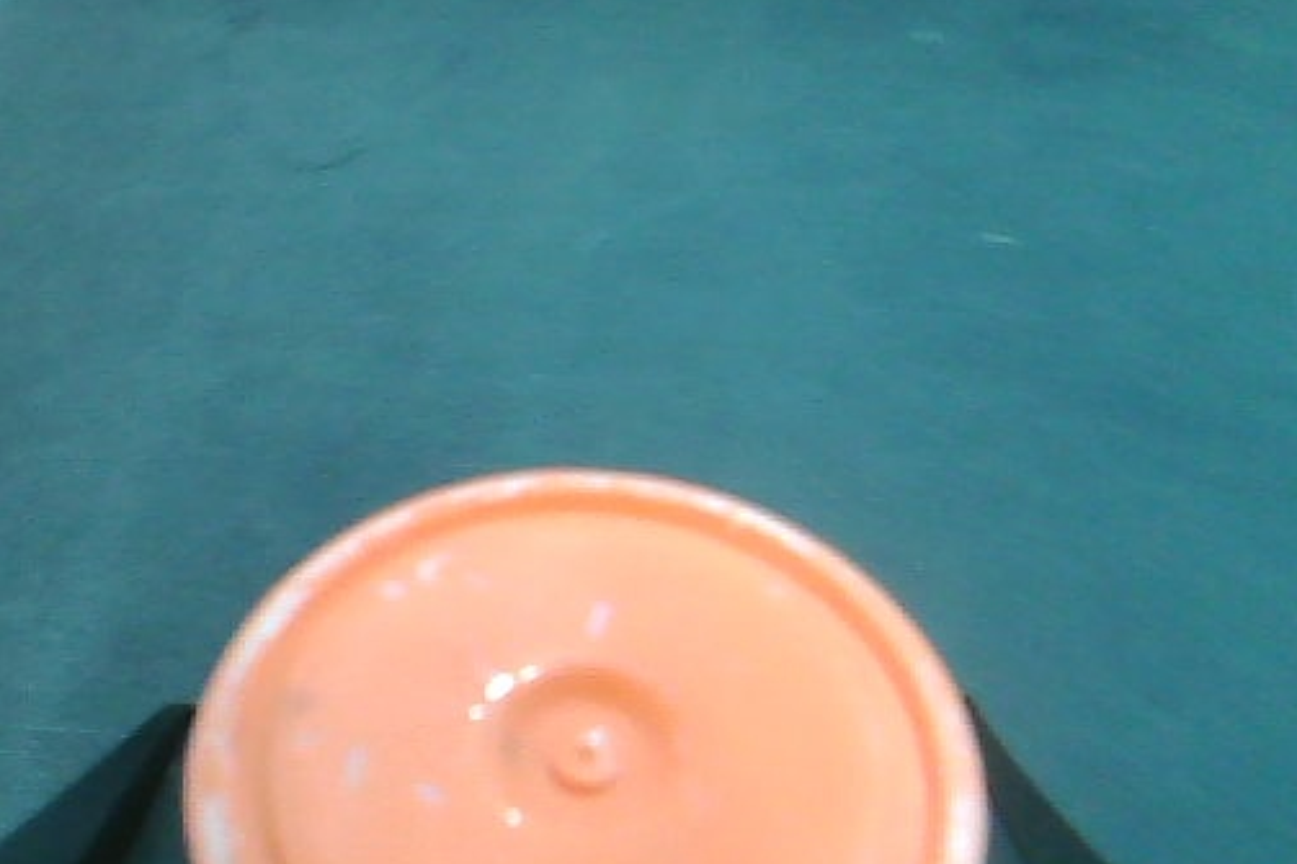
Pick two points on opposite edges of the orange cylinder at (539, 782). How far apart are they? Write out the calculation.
Physical size ≈ 5.1 cm
Opposite edges: (186, 782), (981, 782)
Apparent size = 981 − 186 = 795 px
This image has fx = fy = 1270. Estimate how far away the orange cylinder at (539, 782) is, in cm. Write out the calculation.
Distance from the camera = focal length × physical size / apparent size = 1270 × 5.1 / 795 = 8.1 cm
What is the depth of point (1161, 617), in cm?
36.6
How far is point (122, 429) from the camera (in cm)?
42.1
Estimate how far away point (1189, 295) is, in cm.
43.5
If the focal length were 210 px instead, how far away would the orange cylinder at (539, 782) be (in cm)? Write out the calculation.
Distance from the camera = focal length × physical size / apparent size = 210 × 5.1 / 795 = 1.3 cm
